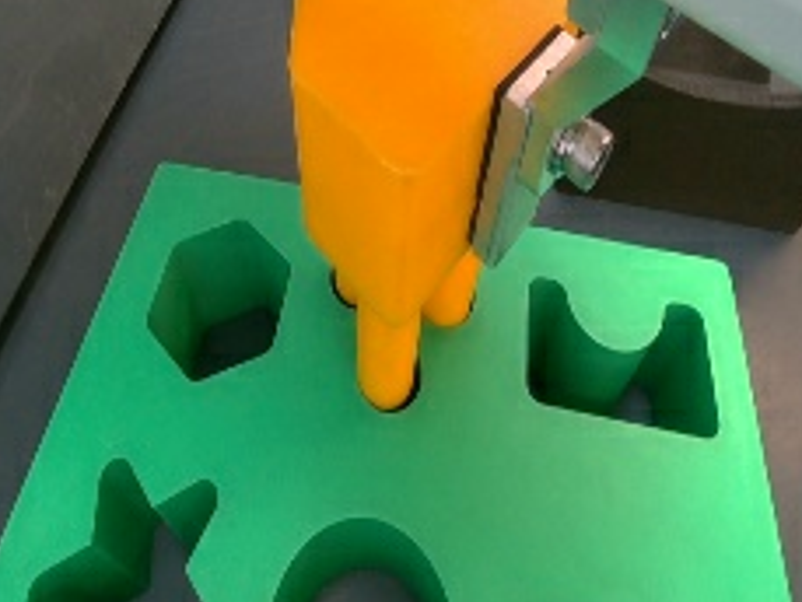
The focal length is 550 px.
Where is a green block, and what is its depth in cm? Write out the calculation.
Pixel: (520, 498)
Opposite edges: (50, 428), (754, 428)
Size in pixels = 754 − 50 = 704 px
True size ≈ 23.1 cm
Depth = focal length × true size / size in pixels = 550 × 23.1 / 704 = 18.0 cm
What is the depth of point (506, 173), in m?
0.116
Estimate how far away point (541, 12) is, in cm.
12.2
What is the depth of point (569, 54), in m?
0.105
